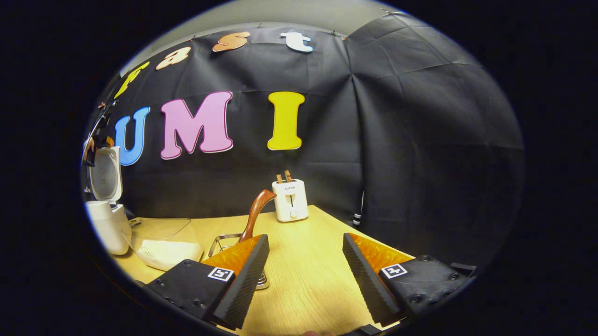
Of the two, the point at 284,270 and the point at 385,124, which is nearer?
the point at 284,270

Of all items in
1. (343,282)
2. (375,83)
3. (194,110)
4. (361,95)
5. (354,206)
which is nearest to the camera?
(343,282)

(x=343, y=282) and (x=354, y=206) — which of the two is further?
(x=354, y=206)

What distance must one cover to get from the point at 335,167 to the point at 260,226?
1.490ft

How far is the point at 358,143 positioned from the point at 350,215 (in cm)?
44.2

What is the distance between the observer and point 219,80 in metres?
0.49

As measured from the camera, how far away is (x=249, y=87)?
550 millimetres

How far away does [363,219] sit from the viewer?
70.5cm

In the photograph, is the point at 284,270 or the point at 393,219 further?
the point at 393,219

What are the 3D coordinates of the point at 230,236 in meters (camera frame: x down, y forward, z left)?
(0.141, 0.243, 0.135)

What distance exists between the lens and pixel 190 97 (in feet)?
1.50

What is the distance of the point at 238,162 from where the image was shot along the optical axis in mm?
621

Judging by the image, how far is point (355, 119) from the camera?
68.7 cm

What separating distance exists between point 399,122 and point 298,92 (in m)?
0.49

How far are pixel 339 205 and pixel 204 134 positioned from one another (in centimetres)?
75.6

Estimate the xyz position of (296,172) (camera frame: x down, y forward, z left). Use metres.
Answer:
(0.002, 0.723, 0.019)

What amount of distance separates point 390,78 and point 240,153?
31.78 inches

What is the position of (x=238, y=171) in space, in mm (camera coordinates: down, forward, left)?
(-3, 633, 277)

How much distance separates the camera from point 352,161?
0.71 meters

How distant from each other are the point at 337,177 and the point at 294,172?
0.21m

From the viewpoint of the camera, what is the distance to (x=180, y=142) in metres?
0.49

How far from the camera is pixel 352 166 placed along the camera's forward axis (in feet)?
2.35

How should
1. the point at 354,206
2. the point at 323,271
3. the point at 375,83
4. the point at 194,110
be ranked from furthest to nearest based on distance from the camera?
the point at 354,206
the point at 375,83
the point at 194,110
the point at 323,271
